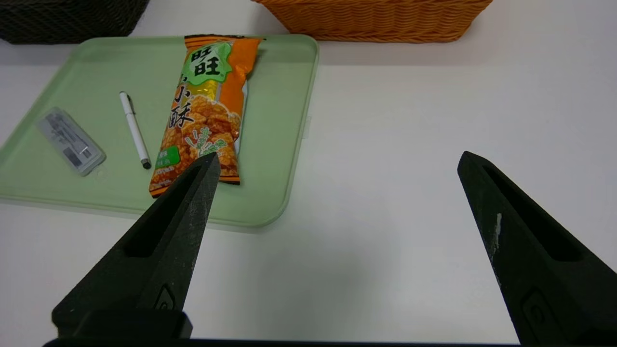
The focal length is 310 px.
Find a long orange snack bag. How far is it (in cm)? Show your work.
Position in the image: (202, 111)
Endpoints: (170, 112), (241, 122)
Apparent size = √((241 - 170)² + (122 - 112)²) = 72 px
True size ≈ 7.1 cm
Distance from the camera = focal length × true size / apparent size = 310 × 7.1 / 72 = 30.6 cm
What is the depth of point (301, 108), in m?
0.360
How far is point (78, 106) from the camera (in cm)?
41.8
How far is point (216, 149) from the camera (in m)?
0.299
